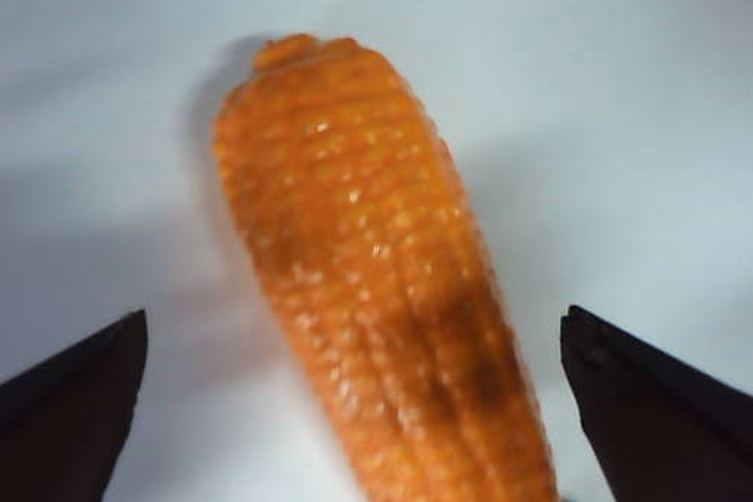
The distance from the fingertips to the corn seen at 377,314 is 7mm.
